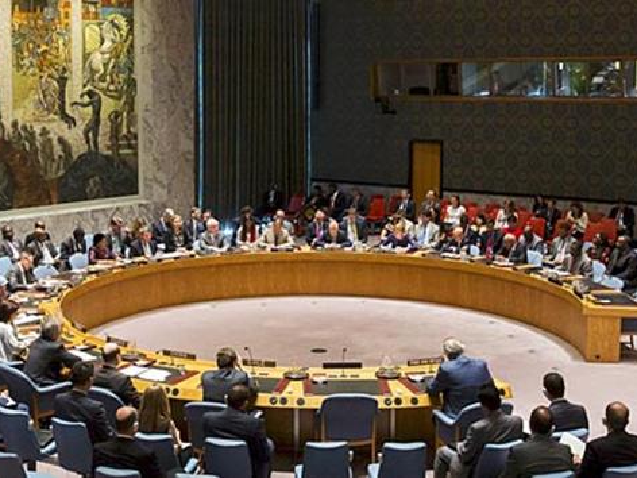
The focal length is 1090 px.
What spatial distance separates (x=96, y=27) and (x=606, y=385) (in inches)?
474

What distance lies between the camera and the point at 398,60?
25467mm

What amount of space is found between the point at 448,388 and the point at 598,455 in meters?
1.86

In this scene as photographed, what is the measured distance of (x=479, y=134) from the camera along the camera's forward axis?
957 inches

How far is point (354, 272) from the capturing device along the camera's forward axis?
17.4 meters

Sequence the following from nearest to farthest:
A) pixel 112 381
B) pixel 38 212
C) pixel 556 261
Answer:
pixel 112 381 → pixel 556 261 → pixel 38 212

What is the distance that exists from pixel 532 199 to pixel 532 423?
54.5 feet

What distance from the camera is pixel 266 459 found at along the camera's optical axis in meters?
8.05

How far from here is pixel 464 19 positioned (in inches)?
956

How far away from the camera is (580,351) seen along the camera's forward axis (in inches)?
534

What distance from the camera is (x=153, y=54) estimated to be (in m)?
21.2

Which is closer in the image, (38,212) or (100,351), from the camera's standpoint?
(100,351)

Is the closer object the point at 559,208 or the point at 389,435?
the point at 389,435

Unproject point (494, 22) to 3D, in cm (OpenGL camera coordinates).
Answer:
(381, 469, -2380)

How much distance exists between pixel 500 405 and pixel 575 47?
15960 mm

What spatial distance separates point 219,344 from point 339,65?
13944mm

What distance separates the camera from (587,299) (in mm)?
13335

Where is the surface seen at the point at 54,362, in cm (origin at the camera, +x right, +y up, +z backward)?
(-236, -110, -970)

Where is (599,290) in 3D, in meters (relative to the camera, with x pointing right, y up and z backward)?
(3.54, -0.65, -13.88)

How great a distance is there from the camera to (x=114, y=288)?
49.9ft

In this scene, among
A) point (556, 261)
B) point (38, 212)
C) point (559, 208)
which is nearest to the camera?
point (556, 261)

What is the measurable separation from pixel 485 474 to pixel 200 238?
10.3 meters

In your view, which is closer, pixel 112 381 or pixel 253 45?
pixel 112 381
